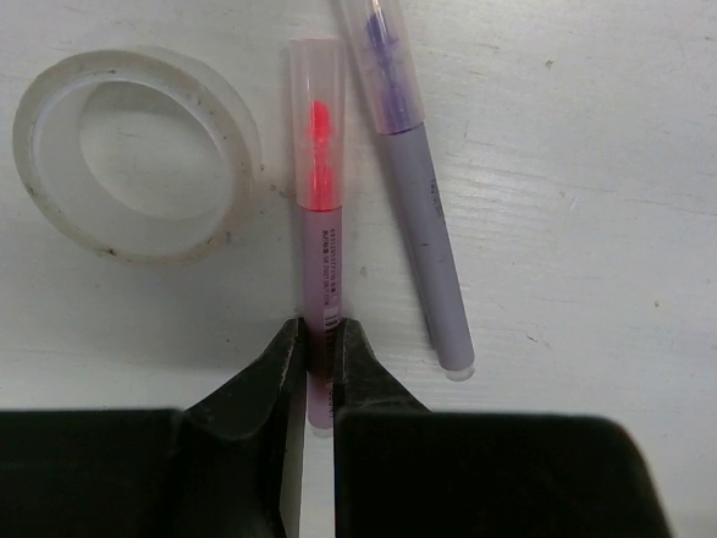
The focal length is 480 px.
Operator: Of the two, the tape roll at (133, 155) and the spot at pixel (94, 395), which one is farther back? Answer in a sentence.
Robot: For the tape roll at (133, 155) versus the spot at pixel (94, 395), the deeper object is the spot at pixel (94, 395).
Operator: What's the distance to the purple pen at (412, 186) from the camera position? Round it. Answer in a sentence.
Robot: The purple pen at (412, 186) is at a depth of 13 cm.
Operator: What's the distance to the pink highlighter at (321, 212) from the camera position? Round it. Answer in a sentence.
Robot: Along the camera's viewing axis, the pink highlighter at (321, 212) is 12 cm out.
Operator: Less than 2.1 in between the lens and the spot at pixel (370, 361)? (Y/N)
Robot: N
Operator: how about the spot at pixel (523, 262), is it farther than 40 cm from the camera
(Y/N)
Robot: N
